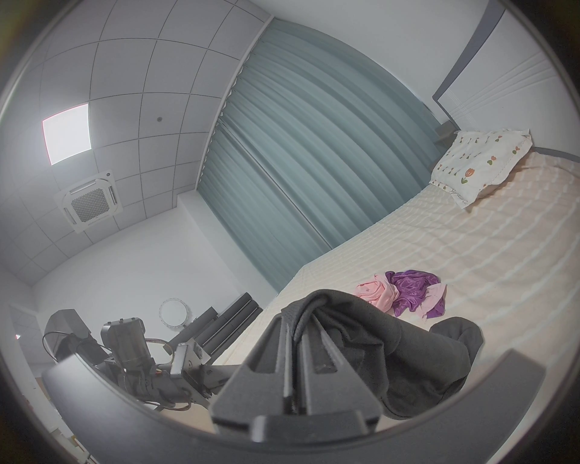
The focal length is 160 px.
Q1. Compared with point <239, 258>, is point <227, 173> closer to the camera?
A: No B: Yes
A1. B

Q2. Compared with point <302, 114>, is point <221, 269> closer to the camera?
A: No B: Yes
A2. A

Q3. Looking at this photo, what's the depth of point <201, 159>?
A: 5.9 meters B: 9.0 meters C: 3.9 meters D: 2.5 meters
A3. D

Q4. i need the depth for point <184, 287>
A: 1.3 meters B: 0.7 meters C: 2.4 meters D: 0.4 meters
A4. C

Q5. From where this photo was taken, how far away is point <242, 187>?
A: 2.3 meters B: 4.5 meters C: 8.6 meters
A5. A

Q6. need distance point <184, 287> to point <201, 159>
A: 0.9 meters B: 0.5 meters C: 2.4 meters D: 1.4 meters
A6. C

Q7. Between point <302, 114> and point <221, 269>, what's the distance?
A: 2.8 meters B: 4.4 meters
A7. A

